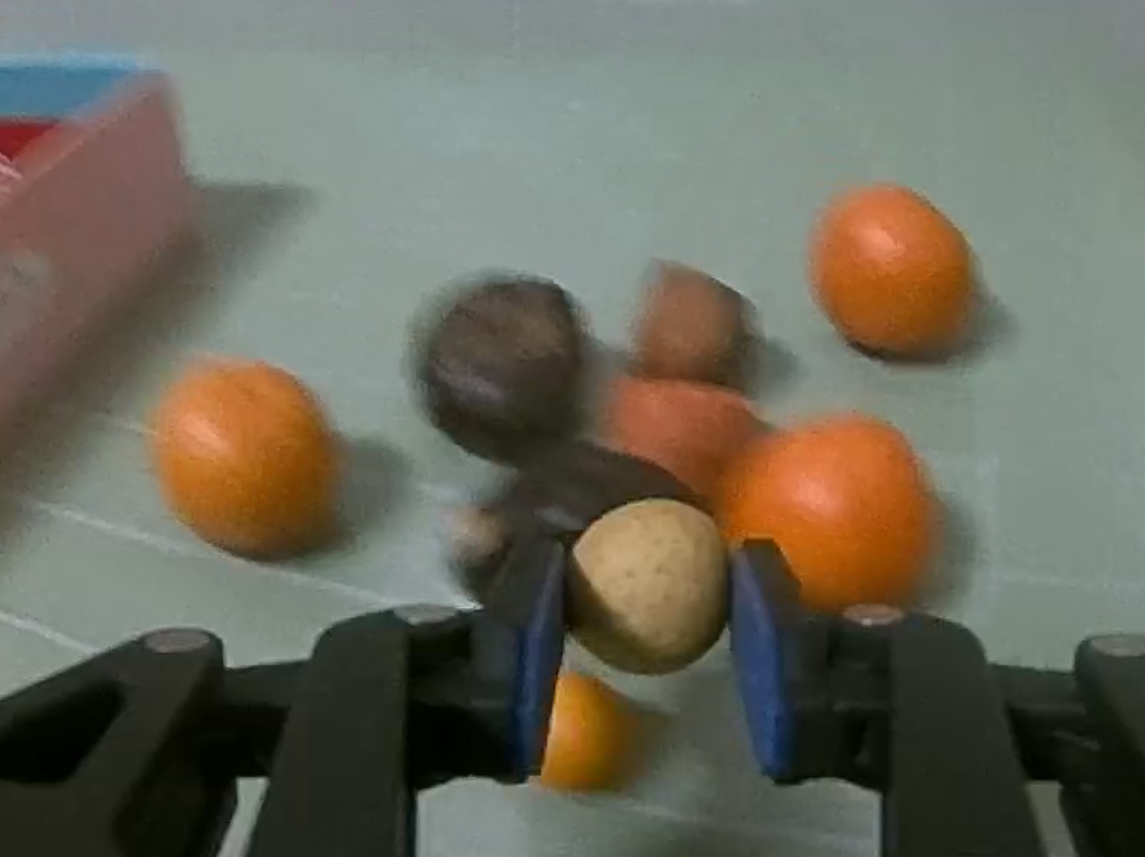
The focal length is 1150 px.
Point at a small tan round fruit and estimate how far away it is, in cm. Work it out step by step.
Pixel: (646, 593)
Endpoints: (645, 673), (652, 500)
Size in the image = √((652 − 645)² + (673 − 500)²) = 173 px
Real size ≈ 2.0 cm
Distance from the camera = focal length × real size / size in the image = 1150 × 2.0 / 173 = 13.3 cm
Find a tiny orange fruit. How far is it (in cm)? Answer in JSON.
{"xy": [245, 447], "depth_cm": 21.1}
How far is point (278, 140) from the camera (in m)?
0.41
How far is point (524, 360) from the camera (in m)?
0.25
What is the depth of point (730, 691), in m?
0.19
